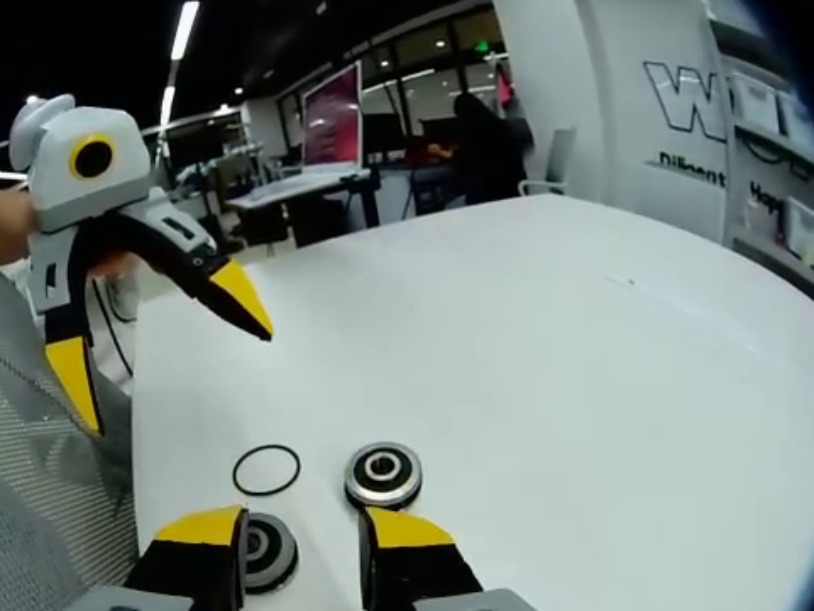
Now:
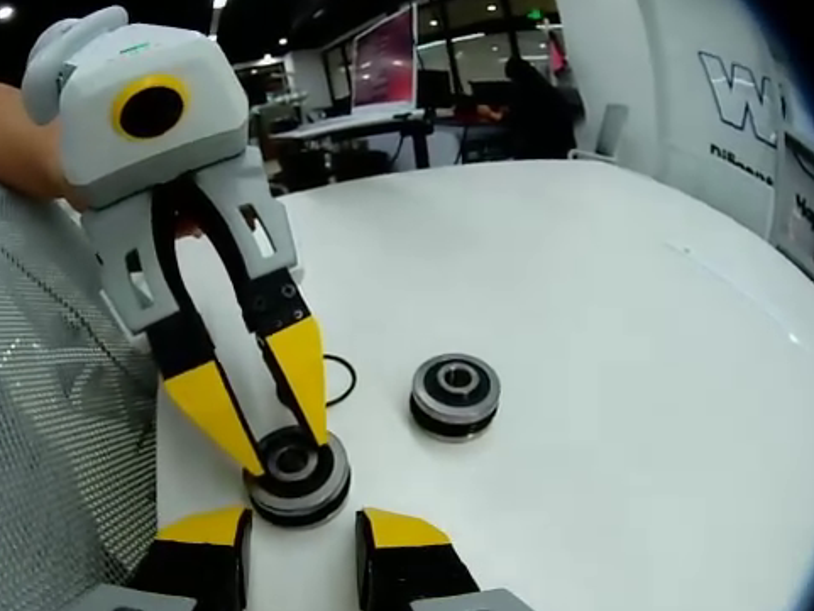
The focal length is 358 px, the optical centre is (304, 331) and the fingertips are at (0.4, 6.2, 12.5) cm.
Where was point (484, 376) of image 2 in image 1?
[406, 461]
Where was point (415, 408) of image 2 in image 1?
[348, 495]
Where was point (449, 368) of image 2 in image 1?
[375, 457]
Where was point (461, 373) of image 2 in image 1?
[385, 461]
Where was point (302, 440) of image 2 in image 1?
[256, 525]
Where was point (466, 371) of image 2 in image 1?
[389, 459]
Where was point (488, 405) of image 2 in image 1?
[412, 484]
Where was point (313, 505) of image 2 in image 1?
[268, 577]
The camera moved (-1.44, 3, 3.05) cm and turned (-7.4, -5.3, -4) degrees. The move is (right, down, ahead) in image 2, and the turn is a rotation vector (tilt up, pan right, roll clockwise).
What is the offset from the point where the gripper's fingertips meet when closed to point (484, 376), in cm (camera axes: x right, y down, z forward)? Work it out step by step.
Match in image 1: (406, 461)
Lens distortion: too large to triangulate
Depth ≈ 14.8 cm
Right of the camera ≈ 8.2 cm
Down from the camera ≈ 2.1 cm
From the fingertips = (right, down, depth) - fingertips = (8.2, 2.1, 14.8) - (0.4, 6.2, 12.5) = (7.8, -4.1, 2.3) cm
If I closed now, would that point be between the fingertips? no
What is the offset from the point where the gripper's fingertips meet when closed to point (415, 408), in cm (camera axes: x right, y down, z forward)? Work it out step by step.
Match in image 1: (348, 495)
Lens distortion: small
Without the rotation = (348, 495) rotated by (7.4, 5.3, 4) degrees = (369, 447)
Disparity in x = 369 - 415 = -46 px
Pixels from centre = 369 - 304 = 65 px
Depth = (focal length · move right - pixels from centre · move ahead) / disparity = (358 · (-1.44) - 65 · 3.05) / (-46) = (-515.52 - 198.25) / (-46) = -713.77 / (-46) = 15.5 cm
Right of the camera ≈ 5.0 cm
Down from the camera ≈ 3.5 cm
From the fingertips = (right, down, depth) - fingertips = (5.0, 3.5, 15.5) - (0.4, 6.2, 12.5) = (4.6, -2.7, 3.0) cm
If I closed now, would that point be between the fingertips? no
